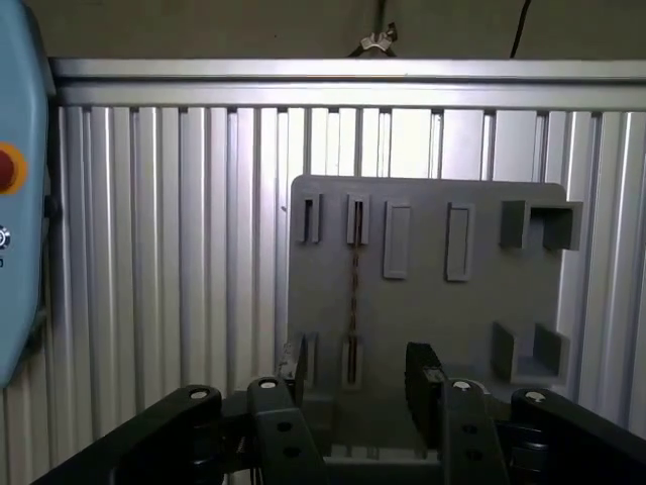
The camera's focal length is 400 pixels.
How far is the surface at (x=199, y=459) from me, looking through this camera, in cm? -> 9.9 cm
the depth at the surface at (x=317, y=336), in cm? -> 31.6 cm
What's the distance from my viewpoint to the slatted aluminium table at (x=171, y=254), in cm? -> 32.5 cm
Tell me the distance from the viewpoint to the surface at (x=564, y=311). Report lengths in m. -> 0.309 m
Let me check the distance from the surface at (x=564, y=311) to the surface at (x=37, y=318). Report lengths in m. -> 0.413 m
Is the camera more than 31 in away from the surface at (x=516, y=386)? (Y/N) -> N
